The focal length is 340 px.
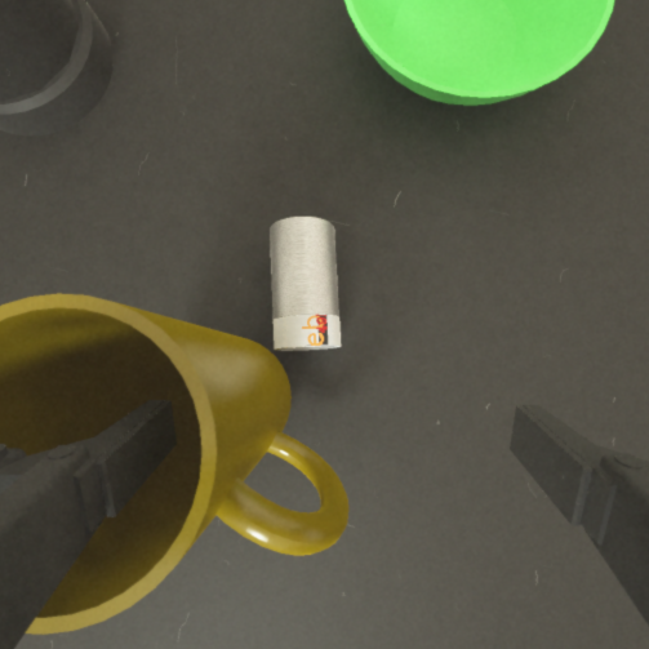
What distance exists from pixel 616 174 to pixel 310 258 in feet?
0.608

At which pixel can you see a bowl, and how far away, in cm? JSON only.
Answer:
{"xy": [478, 29], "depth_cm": 19.8}

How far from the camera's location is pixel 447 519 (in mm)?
171

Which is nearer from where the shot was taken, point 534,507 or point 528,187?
point 534,507

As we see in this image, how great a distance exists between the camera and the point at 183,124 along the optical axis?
20.2 centimetres

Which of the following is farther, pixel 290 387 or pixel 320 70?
pixel 320 70

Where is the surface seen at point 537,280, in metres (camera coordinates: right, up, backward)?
(0.119, 0.024, -0.184)

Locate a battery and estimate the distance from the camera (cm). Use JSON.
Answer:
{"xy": [305, 284], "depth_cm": 15.5}

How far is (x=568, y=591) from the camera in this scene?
164 mm

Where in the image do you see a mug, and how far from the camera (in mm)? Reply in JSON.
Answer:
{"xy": [105, 377], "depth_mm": 128}

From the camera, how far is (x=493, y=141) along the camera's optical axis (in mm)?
194

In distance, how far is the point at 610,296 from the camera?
181 mm

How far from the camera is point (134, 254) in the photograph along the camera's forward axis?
0.194 metres

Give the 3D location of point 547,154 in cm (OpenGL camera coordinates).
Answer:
(12.9, 9.8, -19.2)

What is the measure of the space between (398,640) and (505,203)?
0.240 m

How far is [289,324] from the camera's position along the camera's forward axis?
0.506 feet

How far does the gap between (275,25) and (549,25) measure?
0.509ft

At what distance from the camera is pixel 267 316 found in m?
0.187

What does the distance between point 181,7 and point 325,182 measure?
0.140 m
